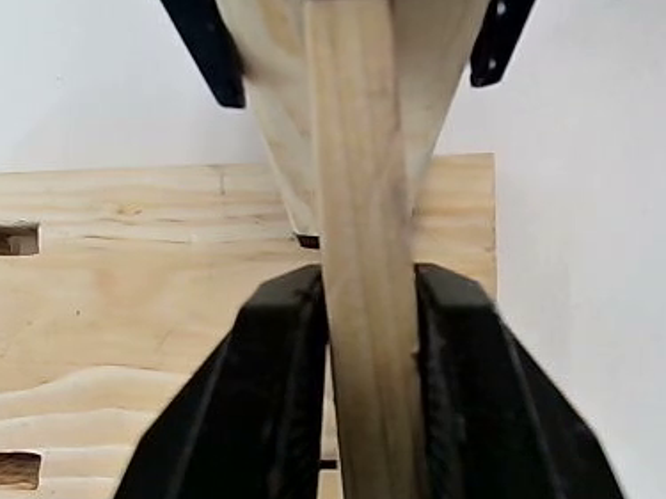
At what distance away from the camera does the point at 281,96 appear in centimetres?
10.4

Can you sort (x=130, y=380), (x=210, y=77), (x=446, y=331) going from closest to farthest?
(x=446, y=331), (x=210, y=77), (x=130, y=380)

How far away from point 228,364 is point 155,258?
0.10m

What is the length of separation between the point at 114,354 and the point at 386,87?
12.6 cm

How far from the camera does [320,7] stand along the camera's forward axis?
0.08 metres

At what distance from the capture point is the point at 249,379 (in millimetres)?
68

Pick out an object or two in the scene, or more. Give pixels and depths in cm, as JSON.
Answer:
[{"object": "thin crossbar", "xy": [361, 153], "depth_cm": 7.8}]

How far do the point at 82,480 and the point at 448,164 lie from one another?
0.14 meters

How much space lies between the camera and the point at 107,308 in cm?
16.7

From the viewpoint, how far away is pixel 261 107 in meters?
0.11

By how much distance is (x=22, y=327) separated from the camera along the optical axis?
0.17 meters

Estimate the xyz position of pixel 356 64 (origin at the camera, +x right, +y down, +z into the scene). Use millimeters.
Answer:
(3, -27, 79)

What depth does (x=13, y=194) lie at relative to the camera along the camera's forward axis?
176 mm

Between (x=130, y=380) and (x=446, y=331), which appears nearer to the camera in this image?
(x=446, y=331)

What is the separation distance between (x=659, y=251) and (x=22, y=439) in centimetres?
23.2

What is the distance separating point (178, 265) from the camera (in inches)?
6.48

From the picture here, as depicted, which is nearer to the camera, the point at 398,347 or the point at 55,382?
the point at 398,347

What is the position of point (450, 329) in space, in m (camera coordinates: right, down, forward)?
(0.016, 0.011, 0.074)
